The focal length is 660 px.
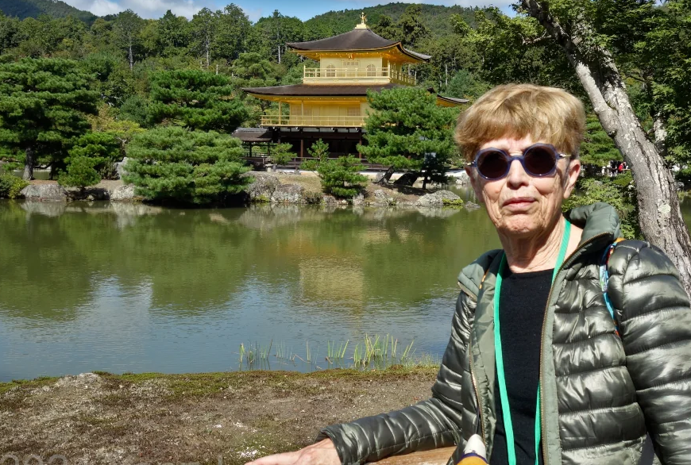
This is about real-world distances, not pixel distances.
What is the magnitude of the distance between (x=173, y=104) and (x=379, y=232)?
685 cm

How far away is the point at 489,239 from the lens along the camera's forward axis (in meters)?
12.9

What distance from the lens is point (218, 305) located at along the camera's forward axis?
8028mm

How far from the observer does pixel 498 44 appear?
5.22 metres

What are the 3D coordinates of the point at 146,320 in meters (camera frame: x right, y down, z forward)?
(-2.19, 0.97, 7.40)

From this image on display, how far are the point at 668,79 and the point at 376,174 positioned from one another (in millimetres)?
15582

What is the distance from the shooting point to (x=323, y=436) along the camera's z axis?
1199mm

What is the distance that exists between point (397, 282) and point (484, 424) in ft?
27.0

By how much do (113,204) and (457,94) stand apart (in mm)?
18621

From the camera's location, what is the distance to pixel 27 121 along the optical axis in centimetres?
1790

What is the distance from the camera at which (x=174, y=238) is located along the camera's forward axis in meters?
12.9

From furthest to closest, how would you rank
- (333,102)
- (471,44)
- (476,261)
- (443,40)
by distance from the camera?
(443,40)
(333,102)
(471,44)
(476,261)

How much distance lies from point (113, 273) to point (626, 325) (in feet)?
31.9

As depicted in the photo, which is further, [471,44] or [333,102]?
[333,102]

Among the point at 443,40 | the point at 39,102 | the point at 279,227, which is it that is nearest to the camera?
the point at 279,227

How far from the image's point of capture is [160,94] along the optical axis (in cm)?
1692

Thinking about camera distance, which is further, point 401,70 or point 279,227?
point 401,70

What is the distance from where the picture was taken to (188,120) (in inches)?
666

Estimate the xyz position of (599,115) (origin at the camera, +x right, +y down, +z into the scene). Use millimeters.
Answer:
(1562, -721, 4024)

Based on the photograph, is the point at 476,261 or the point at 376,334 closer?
the point at 476,261

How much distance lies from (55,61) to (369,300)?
13846 millimetres

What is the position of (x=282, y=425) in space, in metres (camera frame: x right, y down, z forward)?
(-0.36, 1.11, 3.84)

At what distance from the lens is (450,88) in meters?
31.8
